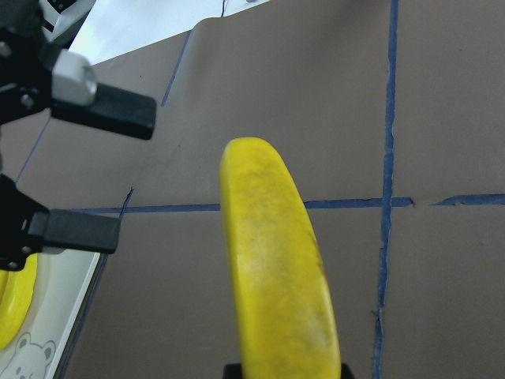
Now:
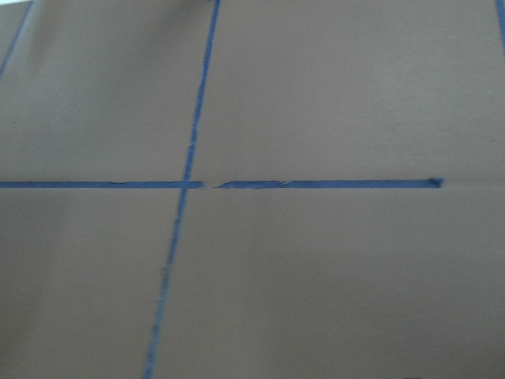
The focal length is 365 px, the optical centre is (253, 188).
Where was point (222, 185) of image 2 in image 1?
[442, 202]
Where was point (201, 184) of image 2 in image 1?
[410, 201]
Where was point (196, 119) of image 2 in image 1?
[389, 122]
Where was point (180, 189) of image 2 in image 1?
[381, 208]
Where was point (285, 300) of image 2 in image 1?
out of view
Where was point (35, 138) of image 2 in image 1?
[200, 160]
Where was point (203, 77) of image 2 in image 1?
[391, 74]
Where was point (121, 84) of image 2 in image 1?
[289, 95]
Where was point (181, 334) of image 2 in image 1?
out of view
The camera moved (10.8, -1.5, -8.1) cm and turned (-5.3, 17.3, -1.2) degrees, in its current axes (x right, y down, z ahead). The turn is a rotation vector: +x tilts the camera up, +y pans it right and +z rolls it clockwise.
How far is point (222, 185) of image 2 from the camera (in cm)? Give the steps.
In image 1: (442, 202)
Lens distortion: small
With the camera's turn undone = (442, 202) rotated by (5.3, -17.3, 1.2) degrees = (318, 171)
Disparity in x = 318 − 222 = 96 px
Pixels from centre = 318 − 253 = 65 px
Depth = (focal length × move right − pixels from centre × move ahead) ÷ disparity = (365 × 10.8 − 65 × (-8.1)) ÷ 96 = (3942 − (-526.5)) ÷ 96 = 4468.5 ÷ 96 = 46.5 cm
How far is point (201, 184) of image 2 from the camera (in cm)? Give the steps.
In image 1: (410, 201)
Lens distortion: small
With the camera's turn undone = (410, 201) rotated by (5.3, -17.3, 1.2) degrees = (291, 169)
Disparity in x = 291 − 201 = 90 px
Pixels from centre = 291 − 253 = 38 px
Depth = (focal length × move right − pixels from centre × move ahead) ÷ disparity = (365 × 10.8 − 38 × (-8.1)) ÷ 90 = (3942 − (-307.8)) ÷ 90 = 4249.8 ÷ 90 = 47.2 cm
